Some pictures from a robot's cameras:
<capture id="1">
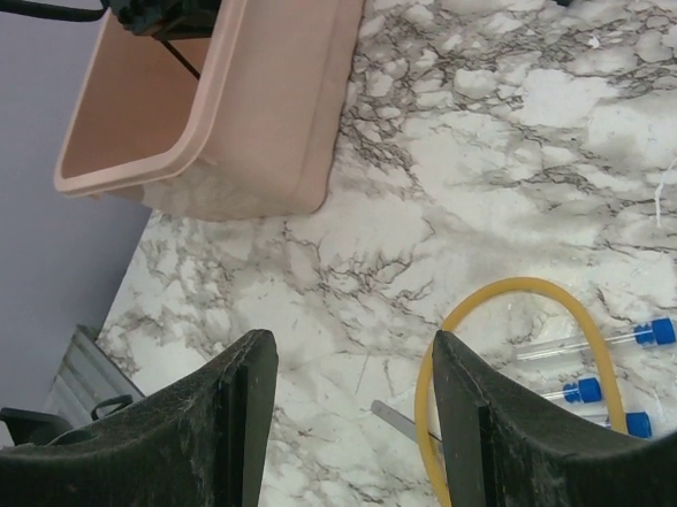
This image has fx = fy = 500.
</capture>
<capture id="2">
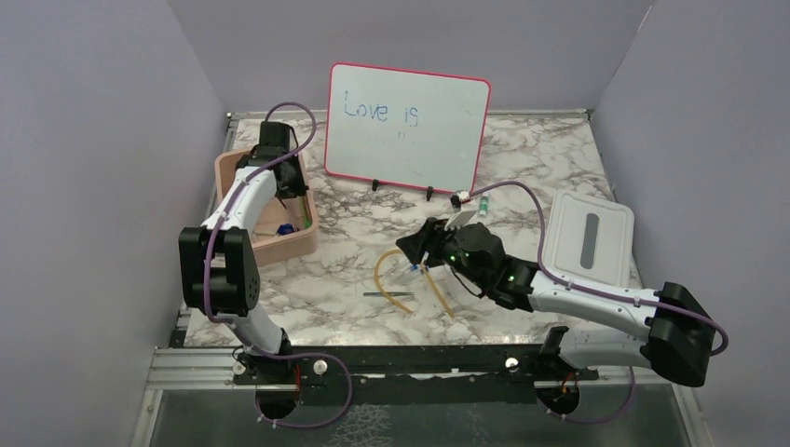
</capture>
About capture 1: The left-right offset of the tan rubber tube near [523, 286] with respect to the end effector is 97 millimetres right.
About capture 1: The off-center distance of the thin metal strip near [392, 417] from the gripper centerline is 20 millimetres right.
